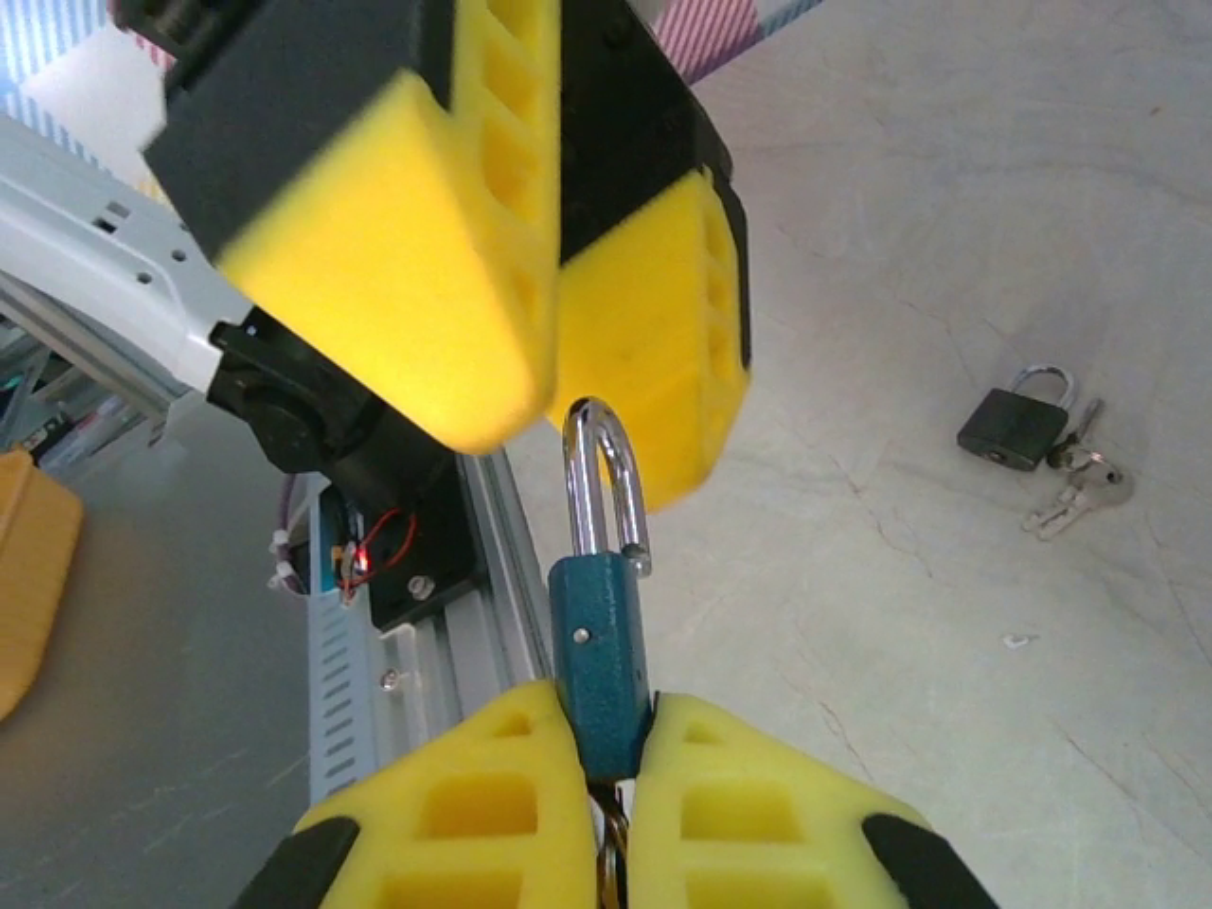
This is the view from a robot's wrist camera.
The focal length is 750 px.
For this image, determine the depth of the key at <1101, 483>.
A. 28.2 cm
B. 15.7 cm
A.
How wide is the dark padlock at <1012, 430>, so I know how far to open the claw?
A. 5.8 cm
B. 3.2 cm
B.
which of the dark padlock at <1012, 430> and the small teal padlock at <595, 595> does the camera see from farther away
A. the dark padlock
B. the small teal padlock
A.
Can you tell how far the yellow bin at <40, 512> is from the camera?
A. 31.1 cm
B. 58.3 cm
B.
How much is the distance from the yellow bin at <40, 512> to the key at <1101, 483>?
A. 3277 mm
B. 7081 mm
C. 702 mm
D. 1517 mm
C.
